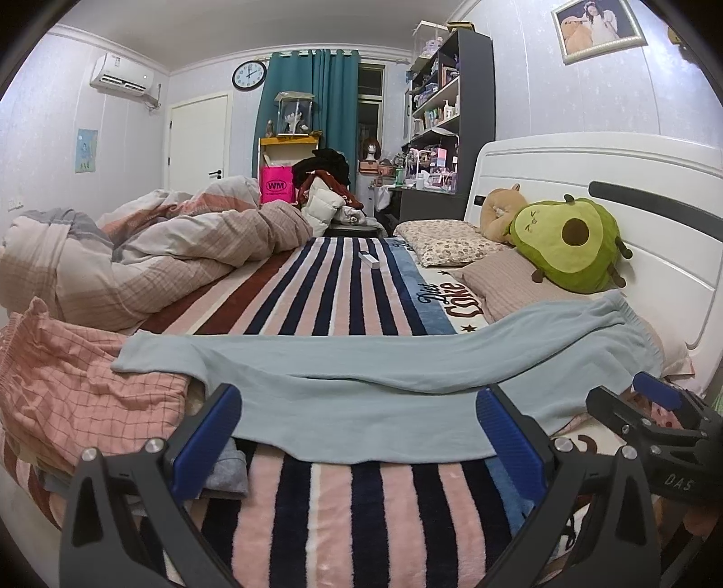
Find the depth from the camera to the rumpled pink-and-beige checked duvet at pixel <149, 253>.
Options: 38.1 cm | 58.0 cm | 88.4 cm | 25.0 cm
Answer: 58.0 cm
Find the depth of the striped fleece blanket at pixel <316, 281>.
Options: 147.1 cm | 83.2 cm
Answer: 83.2 cm
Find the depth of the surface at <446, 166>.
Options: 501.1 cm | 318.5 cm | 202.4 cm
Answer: 202.4 cm
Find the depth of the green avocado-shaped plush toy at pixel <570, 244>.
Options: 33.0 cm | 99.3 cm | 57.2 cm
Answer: 57.2 cm
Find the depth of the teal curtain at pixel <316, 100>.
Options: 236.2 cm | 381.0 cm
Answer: 236.2 cm
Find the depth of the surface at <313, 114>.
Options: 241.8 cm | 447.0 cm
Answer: 241.8 cm
